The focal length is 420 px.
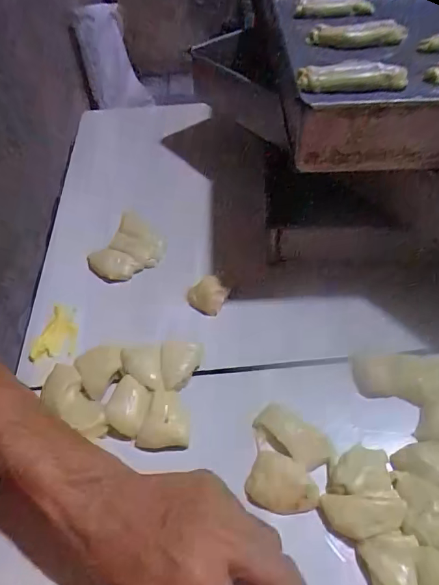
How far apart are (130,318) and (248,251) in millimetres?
251

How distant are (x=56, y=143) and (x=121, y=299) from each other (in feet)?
0.86

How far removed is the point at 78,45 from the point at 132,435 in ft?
0.90

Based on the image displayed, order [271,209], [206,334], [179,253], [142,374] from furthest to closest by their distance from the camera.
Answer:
[206,334], [179,253], [271,209], [142,374]

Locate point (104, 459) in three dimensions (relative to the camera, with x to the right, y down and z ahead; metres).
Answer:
(-0.073, 0.106, 0.269)

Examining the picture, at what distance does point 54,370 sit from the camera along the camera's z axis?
0.37 meters

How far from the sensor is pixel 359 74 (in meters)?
0.45

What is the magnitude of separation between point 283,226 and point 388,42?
1.043 feet

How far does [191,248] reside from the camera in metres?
0.54

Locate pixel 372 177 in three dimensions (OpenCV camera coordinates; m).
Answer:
(0.130, -0.097, 0.357)

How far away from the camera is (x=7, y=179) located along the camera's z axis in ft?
1.61

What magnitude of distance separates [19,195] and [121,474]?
1.237 ft

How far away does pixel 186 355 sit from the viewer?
0.36 metres

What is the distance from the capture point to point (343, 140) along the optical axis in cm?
32.7

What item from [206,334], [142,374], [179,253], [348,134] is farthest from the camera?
[206,334]

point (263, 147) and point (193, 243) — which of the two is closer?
point (263, 147)

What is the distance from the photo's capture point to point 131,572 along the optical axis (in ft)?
0.74

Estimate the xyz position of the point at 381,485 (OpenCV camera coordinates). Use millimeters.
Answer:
(114, 136, 295)

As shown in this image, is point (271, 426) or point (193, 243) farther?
point (193, 243)

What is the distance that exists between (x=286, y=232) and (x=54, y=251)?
12.75 inches

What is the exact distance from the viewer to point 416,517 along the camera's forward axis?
11.05 inches

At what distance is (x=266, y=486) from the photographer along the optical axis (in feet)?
0.98

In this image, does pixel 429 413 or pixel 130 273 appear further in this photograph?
pixel 130 273
